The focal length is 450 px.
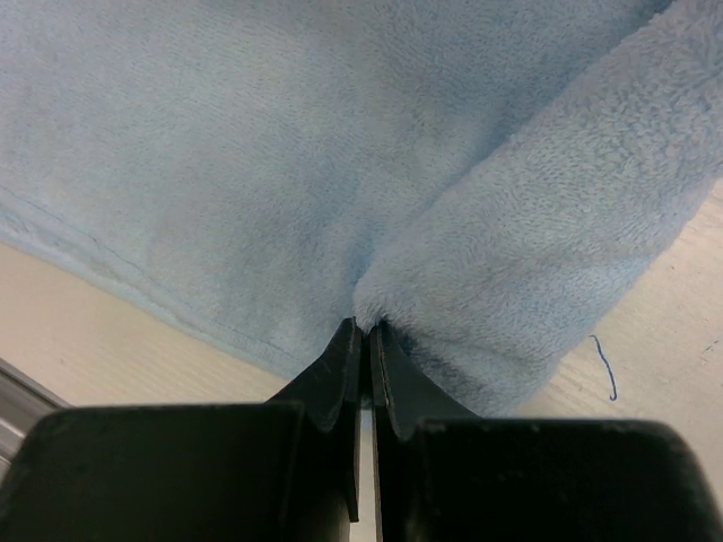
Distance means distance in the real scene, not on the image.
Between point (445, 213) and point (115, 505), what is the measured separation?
11.4 centimetres

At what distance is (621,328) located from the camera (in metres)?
0.144

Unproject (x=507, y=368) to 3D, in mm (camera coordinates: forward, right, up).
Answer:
(131, 41, -27)

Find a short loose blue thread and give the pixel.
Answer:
[610,372]

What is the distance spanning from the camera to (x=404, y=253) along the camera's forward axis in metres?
0.133

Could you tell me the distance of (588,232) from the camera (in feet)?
0.372

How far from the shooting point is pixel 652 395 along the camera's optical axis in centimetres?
14.4

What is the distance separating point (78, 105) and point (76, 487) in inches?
7.61

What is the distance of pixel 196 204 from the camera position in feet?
0.554

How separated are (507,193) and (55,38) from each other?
0.185 metres

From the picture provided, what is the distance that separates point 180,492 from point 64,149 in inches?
7.78

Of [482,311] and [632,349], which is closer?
[482,311]

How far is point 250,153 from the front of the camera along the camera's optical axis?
0.530 ft

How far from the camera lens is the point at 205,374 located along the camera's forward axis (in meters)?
0.181

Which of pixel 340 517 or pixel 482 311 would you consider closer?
pixel 340 517

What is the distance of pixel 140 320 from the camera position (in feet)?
0.603

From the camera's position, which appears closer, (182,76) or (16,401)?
(182,76)

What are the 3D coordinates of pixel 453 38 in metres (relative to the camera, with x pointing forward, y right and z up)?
(0.140, 0.026, 0.076)
